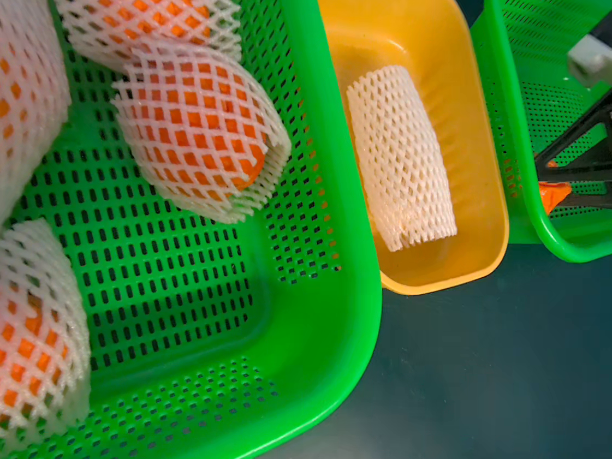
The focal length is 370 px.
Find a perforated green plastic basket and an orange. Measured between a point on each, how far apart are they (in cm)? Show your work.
Perforated green plastic basket: pixel (237, 316), depth: about 25.7 cm
Orange: pixel (189, 127), depth: about 18.8 cm
Gap across the image: about 10.1 cm
Depth gap = 25.7 - 18.8 = 6.9 cm
Total distance = sqrt(gap across the image^2 + depth gap^2) = sqrt(10.1^2 + 6.9^2) = 12.2 cm
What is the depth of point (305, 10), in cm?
19.6
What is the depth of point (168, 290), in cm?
23.8
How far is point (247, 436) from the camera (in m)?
0.168
